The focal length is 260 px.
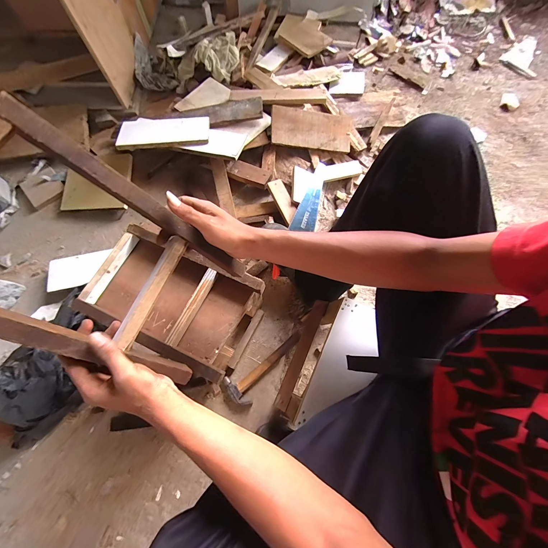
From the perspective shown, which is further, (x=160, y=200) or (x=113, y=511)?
(x=160, y=200)

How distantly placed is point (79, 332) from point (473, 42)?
182.8cm

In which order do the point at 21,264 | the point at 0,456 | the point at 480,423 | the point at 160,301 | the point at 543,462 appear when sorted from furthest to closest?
the point at 21,264 → the point at 0,456 → the point at 160,301 → the point at 480,423 → the point at 543,462

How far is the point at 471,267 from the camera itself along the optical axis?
0.934 feet

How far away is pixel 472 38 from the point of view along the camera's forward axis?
1.18 meters

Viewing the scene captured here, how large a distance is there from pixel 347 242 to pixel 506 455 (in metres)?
0.26

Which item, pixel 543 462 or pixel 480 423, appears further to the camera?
pixel 480 423

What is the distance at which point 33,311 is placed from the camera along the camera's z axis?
748 mm

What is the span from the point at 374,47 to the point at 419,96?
0.30 meters

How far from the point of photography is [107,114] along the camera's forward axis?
3.185ft

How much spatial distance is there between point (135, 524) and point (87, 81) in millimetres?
1433

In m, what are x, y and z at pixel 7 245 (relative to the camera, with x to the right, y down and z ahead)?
(-0.849, -0.090, 0.825)

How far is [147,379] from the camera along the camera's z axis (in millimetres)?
313

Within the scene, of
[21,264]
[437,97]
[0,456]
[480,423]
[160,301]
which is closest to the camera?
[480,423]

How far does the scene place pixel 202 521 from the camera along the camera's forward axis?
0.29 metres

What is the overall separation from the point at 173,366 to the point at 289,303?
460mm

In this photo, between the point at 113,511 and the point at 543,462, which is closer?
the point at 543,462

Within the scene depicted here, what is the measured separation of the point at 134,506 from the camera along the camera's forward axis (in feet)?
1.97

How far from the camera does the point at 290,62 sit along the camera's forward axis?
3.488ft

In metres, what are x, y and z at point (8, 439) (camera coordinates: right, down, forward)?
(-0.663, 0.413, 0.647)

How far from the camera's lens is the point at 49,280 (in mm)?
746

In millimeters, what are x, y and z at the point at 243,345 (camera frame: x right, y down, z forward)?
(-81, 189, 687)

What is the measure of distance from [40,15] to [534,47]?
83.78 inches
